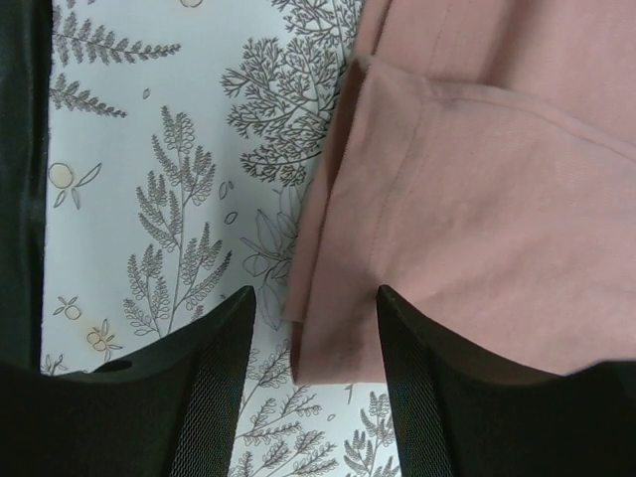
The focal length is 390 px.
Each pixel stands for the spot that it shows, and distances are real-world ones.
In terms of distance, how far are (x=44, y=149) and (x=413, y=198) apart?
0.129 meters

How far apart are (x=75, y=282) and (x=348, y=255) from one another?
102mm

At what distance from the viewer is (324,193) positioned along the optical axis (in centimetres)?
14.2

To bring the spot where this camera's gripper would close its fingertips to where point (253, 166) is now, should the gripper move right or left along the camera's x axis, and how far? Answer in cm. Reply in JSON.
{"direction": "left", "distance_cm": 2.1}

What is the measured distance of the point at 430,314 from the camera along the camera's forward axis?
160 mm

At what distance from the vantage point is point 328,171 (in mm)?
139

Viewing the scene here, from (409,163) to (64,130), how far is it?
0.118m

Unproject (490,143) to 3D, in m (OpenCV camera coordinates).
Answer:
(0.064, -0.037, 0.144)

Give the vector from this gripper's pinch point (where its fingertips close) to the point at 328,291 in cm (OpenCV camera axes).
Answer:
(0.5, 0.0, 0.2)

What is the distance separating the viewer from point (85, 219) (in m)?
0.137

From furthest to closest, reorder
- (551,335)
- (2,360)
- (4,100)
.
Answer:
1. (551,335)
2. (2,360)
3. (4,100)

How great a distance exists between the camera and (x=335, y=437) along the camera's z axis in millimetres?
181

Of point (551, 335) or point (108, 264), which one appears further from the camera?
point (551, 335)

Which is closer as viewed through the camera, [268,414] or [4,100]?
[4,100]

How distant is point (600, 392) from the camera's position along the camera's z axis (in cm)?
3.5

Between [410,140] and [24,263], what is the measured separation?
0.146 metres

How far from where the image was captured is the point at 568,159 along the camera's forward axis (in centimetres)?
14.9

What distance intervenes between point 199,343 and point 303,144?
0.078 m

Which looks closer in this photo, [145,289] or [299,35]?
[299,35]

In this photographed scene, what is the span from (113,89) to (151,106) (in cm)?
1.2

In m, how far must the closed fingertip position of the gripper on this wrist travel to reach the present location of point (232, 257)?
0.034

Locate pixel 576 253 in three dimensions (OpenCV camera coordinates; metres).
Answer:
(0.109, 0.005, 0.163)

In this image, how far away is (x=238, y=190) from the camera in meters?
0.139

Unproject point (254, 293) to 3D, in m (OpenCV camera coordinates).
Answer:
(-0.023, 0.018, 0.142)

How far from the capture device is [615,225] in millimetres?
161

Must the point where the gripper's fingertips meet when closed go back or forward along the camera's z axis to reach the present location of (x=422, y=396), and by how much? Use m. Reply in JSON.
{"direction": "back", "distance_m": 0.068}

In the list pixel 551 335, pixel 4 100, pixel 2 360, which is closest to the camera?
pixel 4 100
